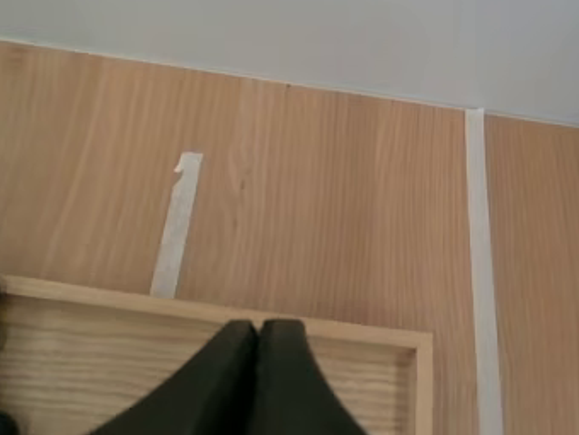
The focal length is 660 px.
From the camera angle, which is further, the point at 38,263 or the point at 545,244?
the point at 545,244

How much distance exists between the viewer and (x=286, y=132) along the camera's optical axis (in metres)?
0.386

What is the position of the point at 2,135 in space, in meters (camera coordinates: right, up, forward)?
(-0.156, 0.045, 0.368)

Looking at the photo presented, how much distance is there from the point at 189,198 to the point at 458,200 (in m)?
0.151

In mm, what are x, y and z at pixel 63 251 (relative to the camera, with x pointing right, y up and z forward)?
(-112, -16, 341)

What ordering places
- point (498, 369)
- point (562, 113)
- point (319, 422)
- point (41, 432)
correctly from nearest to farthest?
point (319, 422) < point (41, 432) < point (498, 369) < point (562, 113)

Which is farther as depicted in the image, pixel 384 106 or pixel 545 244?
pixel 384 106

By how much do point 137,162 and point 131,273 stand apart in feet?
0.212

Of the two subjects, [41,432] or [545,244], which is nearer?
[41,432]

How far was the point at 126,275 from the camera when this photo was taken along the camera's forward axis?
33.8cm

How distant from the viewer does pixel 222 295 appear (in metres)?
0.338

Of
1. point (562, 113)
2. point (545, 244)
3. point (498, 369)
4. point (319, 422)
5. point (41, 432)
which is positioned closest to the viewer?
point (319, 422)

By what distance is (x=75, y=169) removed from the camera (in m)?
0.363

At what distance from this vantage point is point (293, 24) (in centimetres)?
35.9

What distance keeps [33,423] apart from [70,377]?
0.075 ft

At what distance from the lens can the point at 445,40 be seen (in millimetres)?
356

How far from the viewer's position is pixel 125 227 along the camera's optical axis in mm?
350

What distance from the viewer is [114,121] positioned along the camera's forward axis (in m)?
0.378

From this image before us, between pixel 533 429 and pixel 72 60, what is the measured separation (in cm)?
32.4

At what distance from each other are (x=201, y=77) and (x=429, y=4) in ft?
0.471

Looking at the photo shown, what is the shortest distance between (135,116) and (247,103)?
0.065 m

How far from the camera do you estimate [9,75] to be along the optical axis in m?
0.386

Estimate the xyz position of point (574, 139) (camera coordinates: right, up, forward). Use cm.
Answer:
(18.0, 5.0, 40.3)
